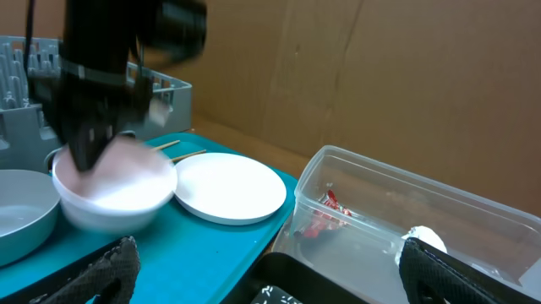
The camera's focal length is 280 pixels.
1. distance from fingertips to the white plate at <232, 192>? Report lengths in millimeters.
about 353 mm
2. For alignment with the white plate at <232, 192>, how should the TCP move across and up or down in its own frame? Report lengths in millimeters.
left: 60 mm, then down: 174 mm
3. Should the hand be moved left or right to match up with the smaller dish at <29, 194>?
left
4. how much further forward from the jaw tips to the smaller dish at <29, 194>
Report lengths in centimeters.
about 19.5 cm
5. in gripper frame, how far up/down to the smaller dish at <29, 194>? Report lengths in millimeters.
down: 108 mm
